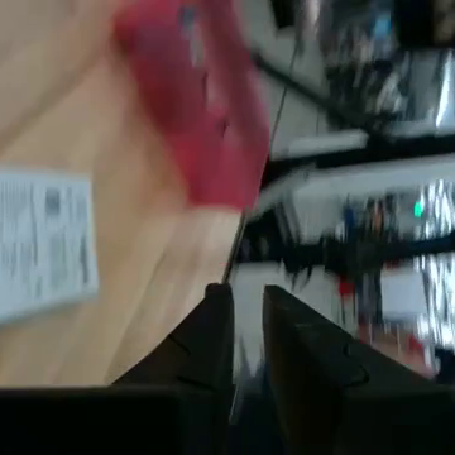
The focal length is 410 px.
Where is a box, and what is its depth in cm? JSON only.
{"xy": [4, 219], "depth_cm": 23.2}
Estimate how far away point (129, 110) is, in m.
0.39
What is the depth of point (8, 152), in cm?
26.3
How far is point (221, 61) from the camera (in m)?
0.57
